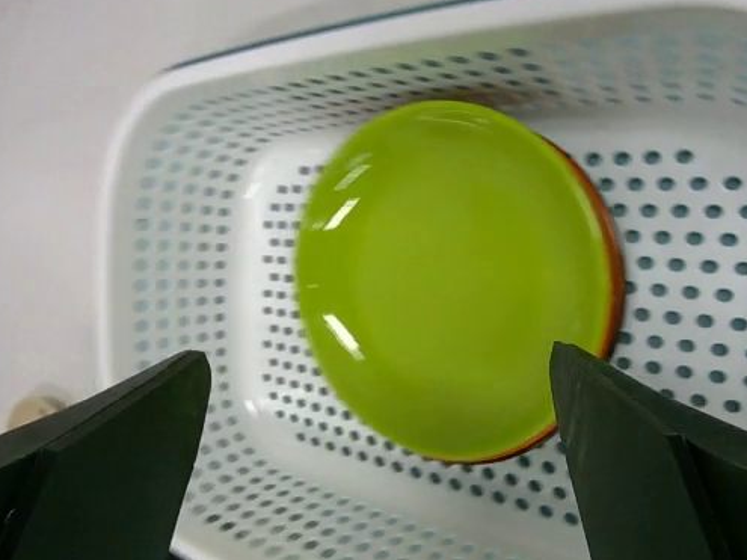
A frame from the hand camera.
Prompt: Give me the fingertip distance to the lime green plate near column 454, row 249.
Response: 11.6 cm in a straight line.

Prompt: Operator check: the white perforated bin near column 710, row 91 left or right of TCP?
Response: Should be right.

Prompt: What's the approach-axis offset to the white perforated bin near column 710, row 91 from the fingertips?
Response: 10.0 cm ahead.

